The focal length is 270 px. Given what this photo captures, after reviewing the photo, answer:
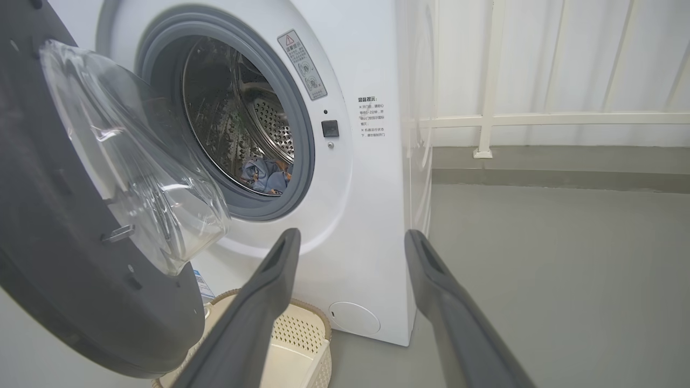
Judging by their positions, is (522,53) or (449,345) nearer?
(449,345)

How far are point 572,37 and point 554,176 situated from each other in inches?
19.95

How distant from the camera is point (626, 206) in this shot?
873 millimetres

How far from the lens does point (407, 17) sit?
11.27 inches

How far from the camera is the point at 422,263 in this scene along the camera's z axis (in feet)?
0.284

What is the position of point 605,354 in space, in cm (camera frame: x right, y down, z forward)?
(51.3, 27.4, 48.3)

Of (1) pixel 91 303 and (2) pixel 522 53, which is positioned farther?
(2) pixel 522 53

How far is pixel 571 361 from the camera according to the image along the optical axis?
48.6cm

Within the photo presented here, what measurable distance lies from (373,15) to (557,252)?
82.4 cm

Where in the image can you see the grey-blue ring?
(302, 140)

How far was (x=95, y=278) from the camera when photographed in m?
0.168

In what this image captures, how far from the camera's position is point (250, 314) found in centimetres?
7.1

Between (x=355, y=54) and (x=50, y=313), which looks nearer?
(x=50, y=313)

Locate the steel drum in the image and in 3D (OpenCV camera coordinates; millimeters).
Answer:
[236,123], at (-326, -280, 804)

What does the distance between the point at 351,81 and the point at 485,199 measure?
0.940 m

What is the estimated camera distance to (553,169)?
3.284 feet

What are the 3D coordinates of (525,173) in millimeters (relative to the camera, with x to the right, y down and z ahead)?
(736, -167, 1048)

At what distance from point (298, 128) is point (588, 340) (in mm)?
700

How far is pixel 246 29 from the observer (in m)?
0.327
